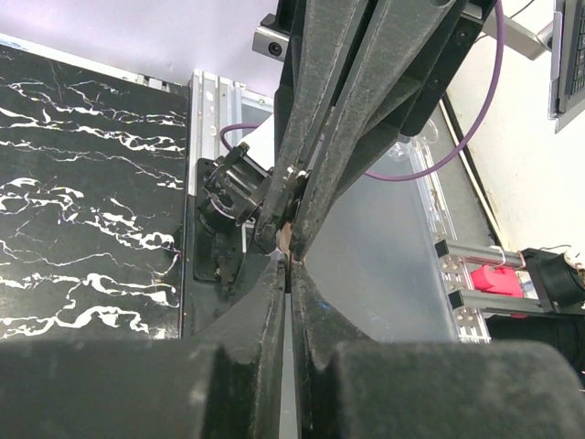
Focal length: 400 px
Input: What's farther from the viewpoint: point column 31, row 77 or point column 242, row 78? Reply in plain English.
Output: Of point column 31, row 77 and point column 242, row 78, the one sitting further away is point column 242, row 78.
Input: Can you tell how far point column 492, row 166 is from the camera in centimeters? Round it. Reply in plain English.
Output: Relative to the camera, point column 492, row 166 sits at a depth of 235 centimeters.
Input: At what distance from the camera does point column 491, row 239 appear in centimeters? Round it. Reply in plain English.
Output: Seen from the camera, point column 491, row 239 lies at a depth of 224 centimeters.
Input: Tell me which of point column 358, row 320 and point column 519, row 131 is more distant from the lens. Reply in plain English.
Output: Of point column 358, row 320 and point column 519, row 131, the more distant from the viewpoint is point column 519, row 131.
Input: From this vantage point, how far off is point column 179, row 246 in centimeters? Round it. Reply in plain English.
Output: The camera sees point column 179, row 246 at a depth of 54 centimeters.
